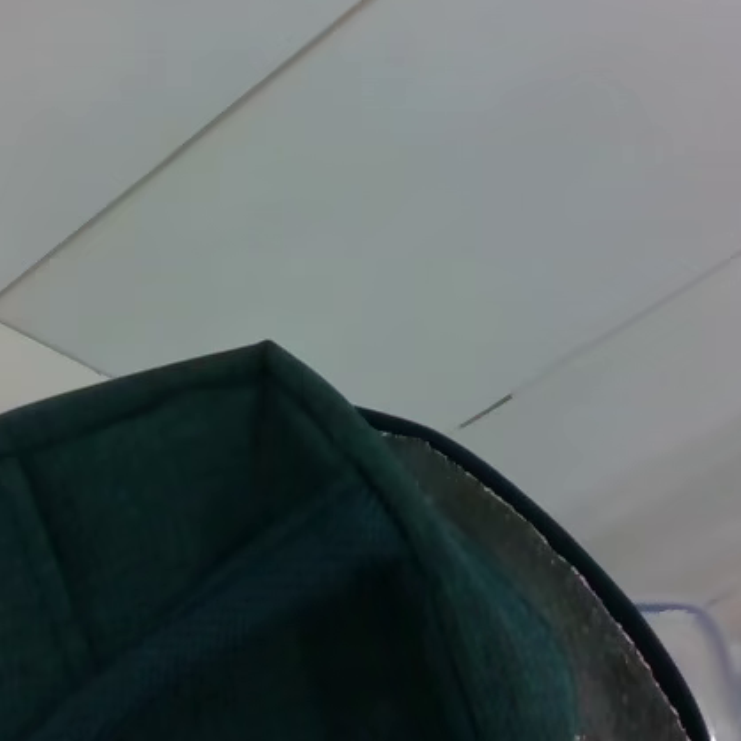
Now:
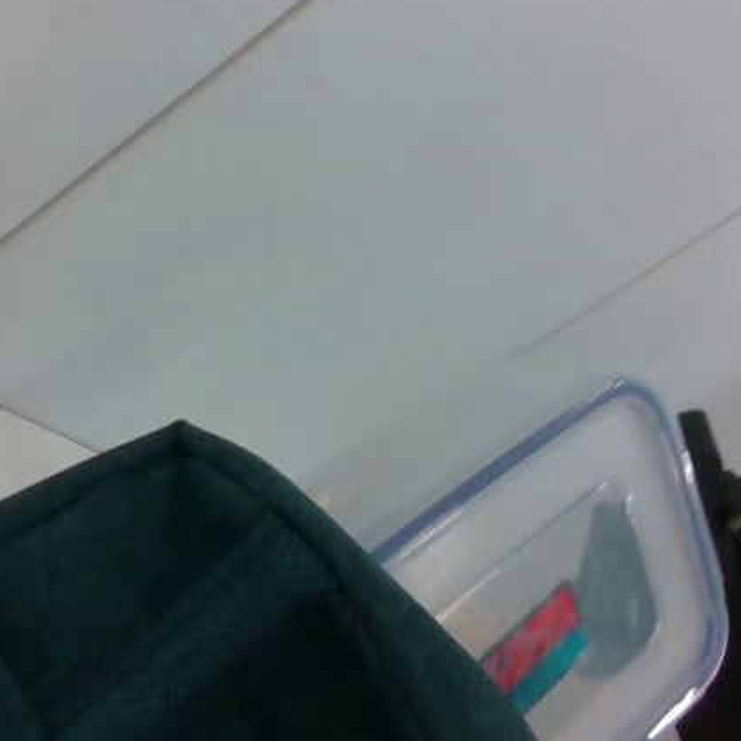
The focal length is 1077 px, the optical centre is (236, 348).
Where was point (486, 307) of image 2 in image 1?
[580, 280]
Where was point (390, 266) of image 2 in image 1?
[480, 238]
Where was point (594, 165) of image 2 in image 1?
[691, 135]
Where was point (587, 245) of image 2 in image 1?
[686, 217]
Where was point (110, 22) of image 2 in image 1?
[201, 2]
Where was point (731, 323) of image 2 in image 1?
out of view
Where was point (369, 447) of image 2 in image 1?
[462, 420]
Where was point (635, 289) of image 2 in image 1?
[738, 262]
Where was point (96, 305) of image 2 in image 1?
[190, 276]
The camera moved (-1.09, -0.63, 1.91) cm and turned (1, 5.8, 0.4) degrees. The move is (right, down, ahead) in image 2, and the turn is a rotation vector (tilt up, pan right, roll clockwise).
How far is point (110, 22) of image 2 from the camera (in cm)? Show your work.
Same point in image 1: (201, 2)
Lens distortion: small
Corrected for the turn = (201, 2) rotated by (-1, -5.8, -0.4) degrees = (89, 20)
Shift in x = 89 − 110 = -21 px
Pixels from centre = 89 − 236 = -147 px
Depth = (focal length × move right − pixels from centre × move ahead) / shift = (1077 × (-1.09) − (-147) × 1.91) / (-21) = (-1173.93 − (-280.77)) / (-21) = -893.16 / (-21) = 42.5 cm
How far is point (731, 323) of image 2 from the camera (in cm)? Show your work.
Same point in image 1: out of view, so can't triangulate
Depth by eye ≈ 79.1 cm
